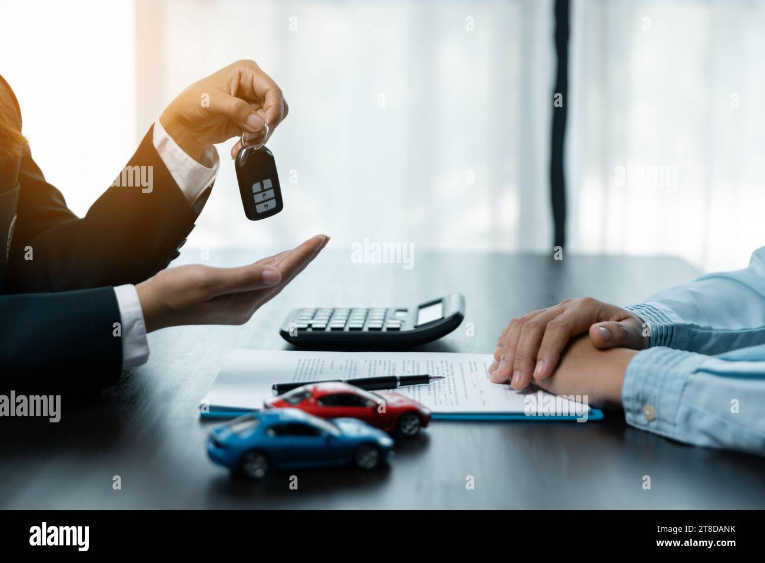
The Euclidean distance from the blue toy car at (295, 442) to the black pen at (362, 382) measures 15 cm.
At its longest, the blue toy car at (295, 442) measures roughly 12 cm.
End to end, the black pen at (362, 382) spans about 13 cm.
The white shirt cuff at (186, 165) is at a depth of 113 cm.
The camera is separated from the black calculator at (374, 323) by 103 cm.
